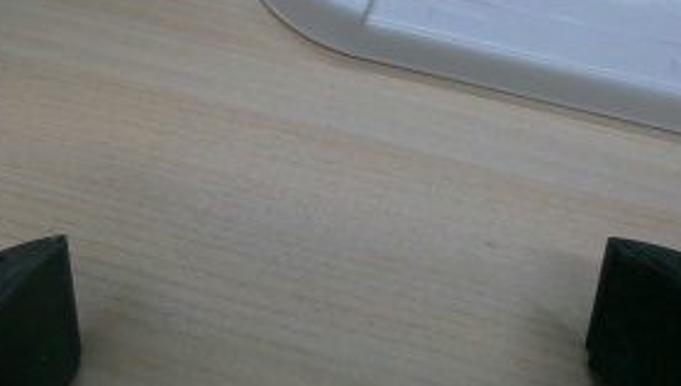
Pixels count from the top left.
The depth at the spot at column 372, row 287 is 10.3 centimetres.
In this image, the depth of the spot at column 543, row 120 is roughly 12.8 centimetres.
Seen from the camera, of the spot at column 1, row 335 and the spot at column 255, row 116 the further one is the spot at column 255, row 116.
The estimated depth of the spot at column 479, row 15 from the camera is 12.8 centimetres.
Behind the spot at column 40, row 269, at a greater camera distance, sits the spot at column 291, row 106, by 5.7 centimetres.
